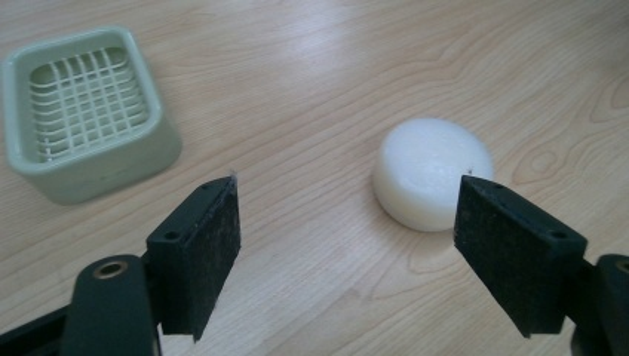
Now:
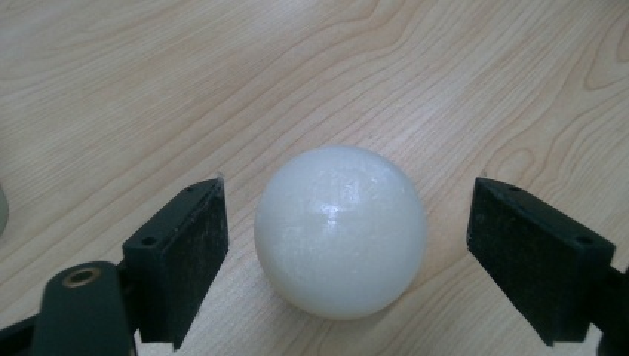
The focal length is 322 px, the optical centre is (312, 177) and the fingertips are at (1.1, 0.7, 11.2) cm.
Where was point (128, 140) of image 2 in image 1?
[268, 112]
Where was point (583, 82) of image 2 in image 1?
[588, 117]
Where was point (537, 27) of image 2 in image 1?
[555, 80]
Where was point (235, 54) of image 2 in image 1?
[344, 70]
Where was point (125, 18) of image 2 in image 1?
[265, 39]
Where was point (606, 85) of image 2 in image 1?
[604, 120]
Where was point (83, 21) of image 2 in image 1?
[236, 37]
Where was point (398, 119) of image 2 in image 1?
[459, 123]
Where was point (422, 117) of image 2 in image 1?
[476, 124]
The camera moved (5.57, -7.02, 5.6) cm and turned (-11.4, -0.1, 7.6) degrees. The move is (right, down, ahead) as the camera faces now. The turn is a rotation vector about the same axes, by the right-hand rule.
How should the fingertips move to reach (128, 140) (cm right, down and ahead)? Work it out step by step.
Same point in image 1: (268, 112)
Lens distortion: small
With the camera's turn undone = (268, 112) rotated by (11.4, 0.1, -7.6) degrees = (253, 49)
Shift in x = 253 − 128 = 125 px
Pixels from centre = 253 − 312 = -59 px
Depth = (focal length × move right − pixels from centre × move ahead) / shift = (322 × 5.57 − (-59) × 5.6) / 125 = (1793.54 − (-330.4)) / 125 = 2123.94 / 125 = 17.0 cm
Right of the camera = (x − centre x) × depth / focal length = (128 − 312) × 17.0 / 322 = -9.7 cm
Down from the camera = (y − centre y) × depth / focal length = (140 − 177) × 17.0 / 322 = -2.0 cm
From the fingertips = (right, down, depth) − fingertips = (-9.7, -2.0, 17.0) − (1.1, 0.7, 11.2) = (-10.8, -2.7, 5.8) cm
Between the fingers? no
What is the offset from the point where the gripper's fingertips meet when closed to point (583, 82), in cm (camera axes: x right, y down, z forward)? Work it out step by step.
Same point in image 1: (588, 117)
Lens distortion: small
With the camera's turn undone = (588, 117) rotated by (11.4, 0.1, -7.6) degrees = (593, 7)
Shift in y = 7 − 82 = -75 px
Pixels from centre = 7 − 177 = -170 px
Depth = (focal length × move down − pixels from centre × move ahead) / shift = (322 × (-7.02) − (-170) × 5.6) / (-75) = (-2260.44 − (-952)) / (-75) = -1308.44 / (-75) = 17.4 cm
Right of the camera ≈ 14.8 cm
Down from the camera ≈ -5.2 cm
From the fingertips = (right, down, depth) − fingertips = (14.8, -5.2, 17.4) − (1.1, 0.7, 11.2) = (13.7, -5.9, 6.2) cm
Between the fingers? no
